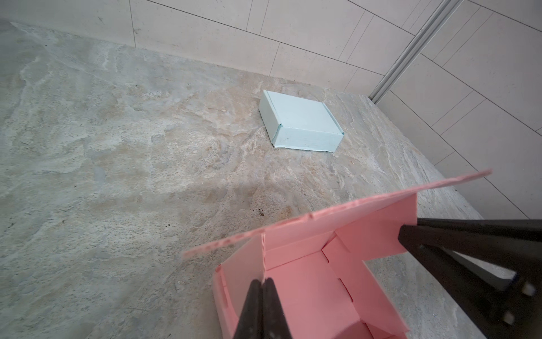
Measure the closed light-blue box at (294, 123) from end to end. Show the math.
True span ≈ 17.2 cm
Opposite edges: (261, 116), (343, 135)
Span in pixels = √((343 - 261)² + (135 - 116)²) = 84 px
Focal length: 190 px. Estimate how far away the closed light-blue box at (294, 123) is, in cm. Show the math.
Depth = focal length × true span / span in pixels = 190 × 17.2 / 84 = 38.9 cm
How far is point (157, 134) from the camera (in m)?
0.278
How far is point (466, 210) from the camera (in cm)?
46.7
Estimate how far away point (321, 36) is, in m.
0.528
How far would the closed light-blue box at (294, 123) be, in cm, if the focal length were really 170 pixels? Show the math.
Depth = focal length × true span / span in pixels = 170 × 17.2 / 84 = 34.8 cm
